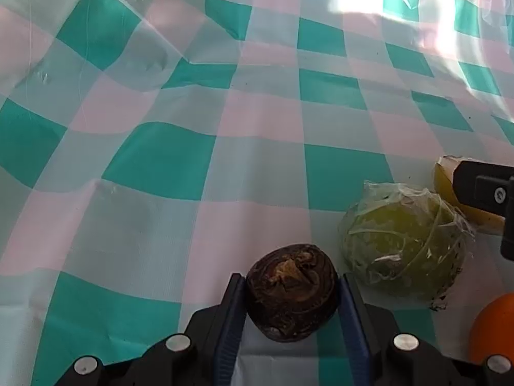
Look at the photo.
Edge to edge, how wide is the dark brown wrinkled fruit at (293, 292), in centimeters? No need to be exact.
Around 4 cm.
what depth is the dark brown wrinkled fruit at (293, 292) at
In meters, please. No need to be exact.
Around 0.11 m.
